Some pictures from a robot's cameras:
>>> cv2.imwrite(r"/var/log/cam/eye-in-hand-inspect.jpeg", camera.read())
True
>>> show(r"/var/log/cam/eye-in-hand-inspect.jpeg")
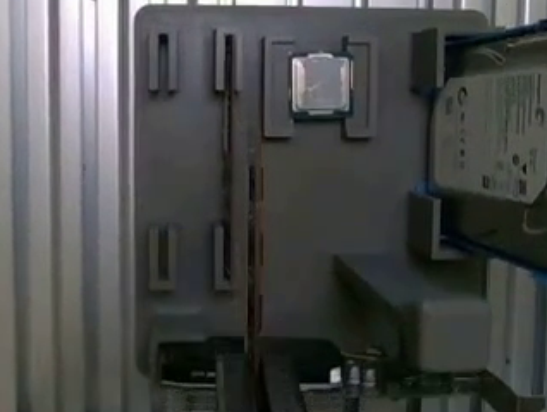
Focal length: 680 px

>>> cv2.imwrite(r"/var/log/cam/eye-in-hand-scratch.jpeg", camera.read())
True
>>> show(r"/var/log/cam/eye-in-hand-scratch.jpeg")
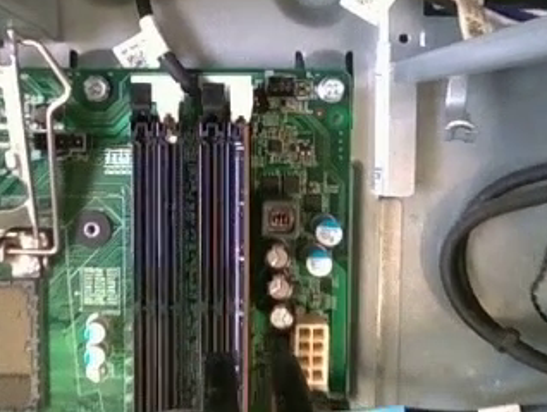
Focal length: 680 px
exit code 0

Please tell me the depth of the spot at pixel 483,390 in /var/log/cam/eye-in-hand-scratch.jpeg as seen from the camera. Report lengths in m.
approximately 0.241 meters
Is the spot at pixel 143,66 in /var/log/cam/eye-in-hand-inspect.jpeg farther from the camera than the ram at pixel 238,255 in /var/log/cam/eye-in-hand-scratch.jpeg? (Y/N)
Y
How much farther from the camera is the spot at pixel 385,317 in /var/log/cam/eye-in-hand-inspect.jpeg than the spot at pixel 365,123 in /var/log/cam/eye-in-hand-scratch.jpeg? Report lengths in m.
0.098 meters
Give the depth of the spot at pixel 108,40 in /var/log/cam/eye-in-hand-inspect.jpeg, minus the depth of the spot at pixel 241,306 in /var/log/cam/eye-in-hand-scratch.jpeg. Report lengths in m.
0.175 meters
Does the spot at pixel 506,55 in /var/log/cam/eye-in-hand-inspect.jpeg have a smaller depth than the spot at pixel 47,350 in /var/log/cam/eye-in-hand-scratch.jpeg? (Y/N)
N
